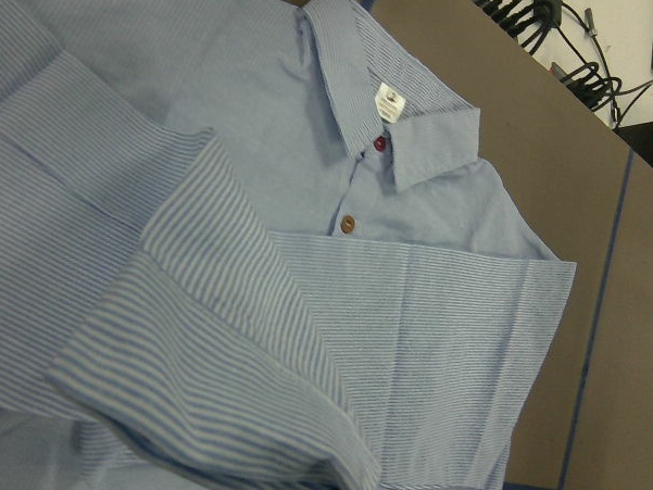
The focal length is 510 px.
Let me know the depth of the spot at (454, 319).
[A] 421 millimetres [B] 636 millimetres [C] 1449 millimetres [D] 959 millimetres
[A]
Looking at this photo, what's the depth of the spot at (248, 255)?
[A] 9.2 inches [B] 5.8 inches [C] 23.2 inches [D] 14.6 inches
[A]
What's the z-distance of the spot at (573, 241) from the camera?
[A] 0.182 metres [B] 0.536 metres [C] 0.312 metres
[B]
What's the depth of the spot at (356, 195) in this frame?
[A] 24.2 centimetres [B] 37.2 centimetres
[B]
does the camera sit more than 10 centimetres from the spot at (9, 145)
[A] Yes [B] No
[A]
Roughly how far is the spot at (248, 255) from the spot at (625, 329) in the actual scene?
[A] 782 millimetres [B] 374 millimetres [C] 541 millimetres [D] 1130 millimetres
[C]
